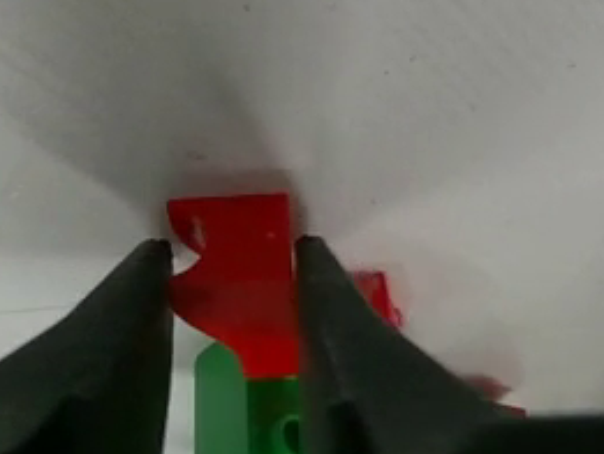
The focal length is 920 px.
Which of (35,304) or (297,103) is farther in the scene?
(35,304)

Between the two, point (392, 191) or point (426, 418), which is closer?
point (426, 418)

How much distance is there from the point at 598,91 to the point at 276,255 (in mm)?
53

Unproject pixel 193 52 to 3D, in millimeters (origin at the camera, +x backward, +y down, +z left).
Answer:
(-119, -23, 14)

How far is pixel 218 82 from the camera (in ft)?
0.408

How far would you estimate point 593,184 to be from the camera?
5.94 inches

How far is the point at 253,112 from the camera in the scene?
130 millimetres

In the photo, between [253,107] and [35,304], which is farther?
[35,304]

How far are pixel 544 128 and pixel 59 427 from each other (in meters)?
0.090

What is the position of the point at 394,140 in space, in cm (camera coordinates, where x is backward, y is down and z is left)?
(-13.8, -1.3, -1.4)

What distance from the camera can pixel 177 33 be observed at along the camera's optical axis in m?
0.116

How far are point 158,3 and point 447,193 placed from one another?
0.200ft

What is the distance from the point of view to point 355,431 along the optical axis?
0.074 m

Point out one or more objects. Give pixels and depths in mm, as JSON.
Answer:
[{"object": "small red lego", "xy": [244, 272], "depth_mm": 140}, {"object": "green lego", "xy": [258, 438], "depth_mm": 161}]

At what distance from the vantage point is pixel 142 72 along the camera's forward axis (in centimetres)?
12.2

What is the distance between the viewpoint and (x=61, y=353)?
0.097 m

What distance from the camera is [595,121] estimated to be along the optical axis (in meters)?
0.138

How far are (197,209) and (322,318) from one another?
4.4 cm
